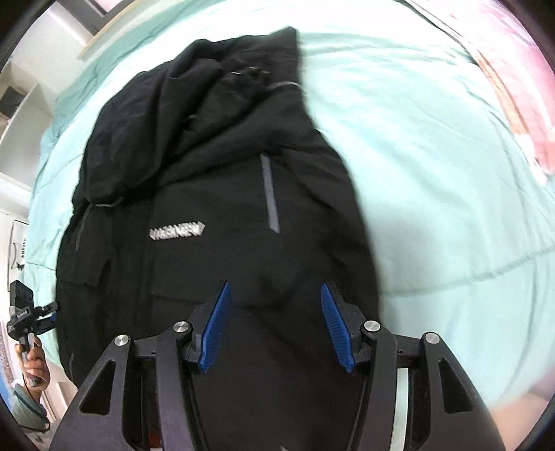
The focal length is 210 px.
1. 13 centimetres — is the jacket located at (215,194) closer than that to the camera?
no
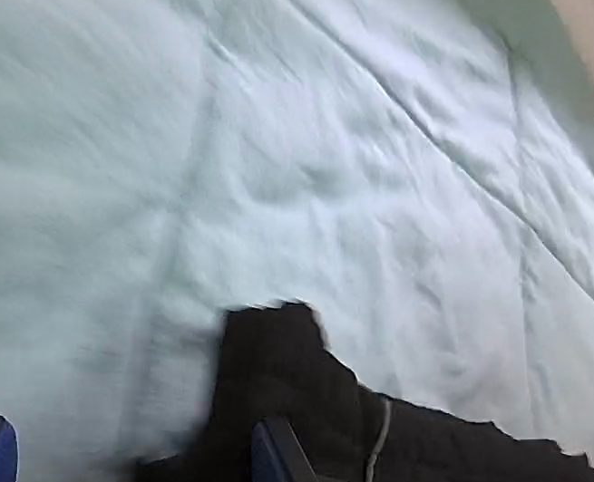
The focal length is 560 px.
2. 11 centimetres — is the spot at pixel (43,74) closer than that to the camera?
no
